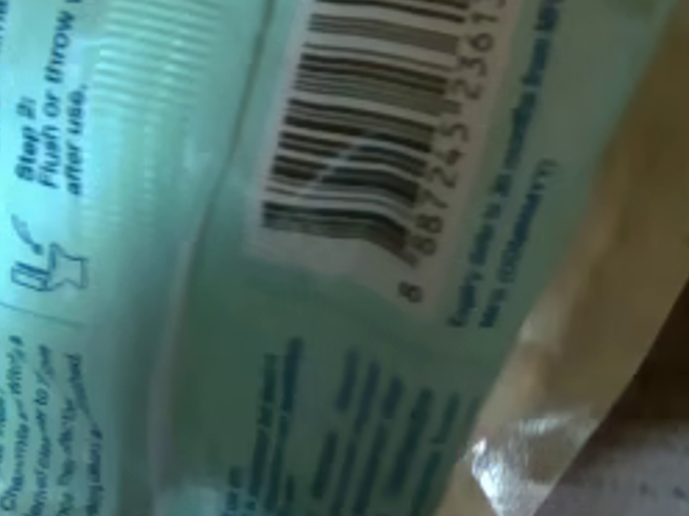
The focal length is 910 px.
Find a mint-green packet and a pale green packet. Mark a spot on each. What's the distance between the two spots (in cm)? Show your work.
Mint-green packet: pixel (206, 65), depth ≈ 6.8 cm
Pale green packet: pixel (468, 20), depth ≈ 6.5 cm
Difference across the image ≈ 1.9 cm
Depth difference = 6.8 - 6.5 = 0.3 cm
Straight-line distance = √(difference across the image² + depth difference²) = √(1.9² + 0.3²) = 1.9 cm
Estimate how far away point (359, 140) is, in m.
0.07
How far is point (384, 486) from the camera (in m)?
0.07
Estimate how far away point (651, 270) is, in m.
0.09
